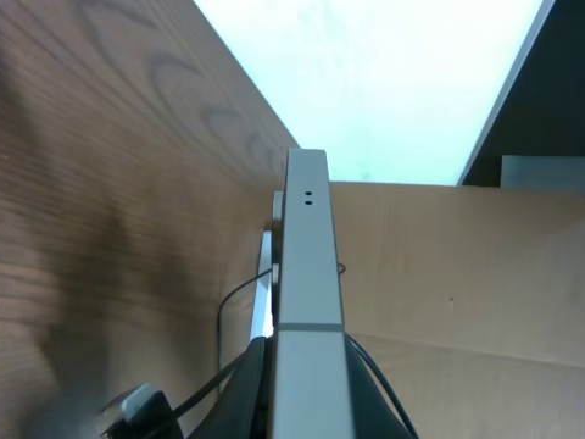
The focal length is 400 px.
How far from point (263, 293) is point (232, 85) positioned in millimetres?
338

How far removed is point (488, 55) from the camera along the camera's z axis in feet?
1.561

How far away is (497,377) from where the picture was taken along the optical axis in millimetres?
911

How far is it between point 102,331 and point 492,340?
89.0cm

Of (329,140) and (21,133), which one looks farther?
(329,140)

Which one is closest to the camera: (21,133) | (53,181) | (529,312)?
(21,133)

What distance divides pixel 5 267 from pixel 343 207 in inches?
35.88

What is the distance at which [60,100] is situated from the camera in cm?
28.2

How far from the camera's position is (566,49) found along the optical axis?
776 millimetres

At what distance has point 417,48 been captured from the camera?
478 mm

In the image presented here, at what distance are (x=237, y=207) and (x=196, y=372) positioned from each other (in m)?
0.231

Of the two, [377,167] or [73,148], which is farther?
[377,167]

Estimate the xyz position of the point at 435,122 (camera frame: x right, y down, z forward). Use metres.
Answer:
(0.250, -0.169, 0.684)

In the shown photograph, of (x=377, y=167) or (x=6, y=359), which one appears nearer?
(x=6, y=359)

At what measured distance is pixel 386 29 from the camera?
45.0cm

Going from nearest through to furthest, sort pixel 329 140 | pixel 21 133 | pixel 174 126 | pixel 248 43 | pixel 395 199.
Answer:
pixel 21 133, pixel 174 126, pixel 248 43, pixel 329 140, pixel 395 199

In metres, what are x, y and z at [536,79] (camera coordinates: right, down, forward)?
(0.497, -0.283, 0.787)

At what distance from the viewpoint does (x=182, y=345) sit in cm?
46.5

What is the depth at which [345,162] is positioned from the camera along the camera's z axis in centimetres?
95.9

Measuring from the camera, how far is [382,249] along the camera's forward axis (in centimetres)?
104.7

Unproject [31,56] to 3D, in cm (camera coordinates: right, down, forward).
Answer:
(-16.9, -10.5, 25.8)

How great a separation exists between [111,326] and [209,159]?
231mm

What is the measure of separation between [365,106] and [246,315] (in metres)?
0.393
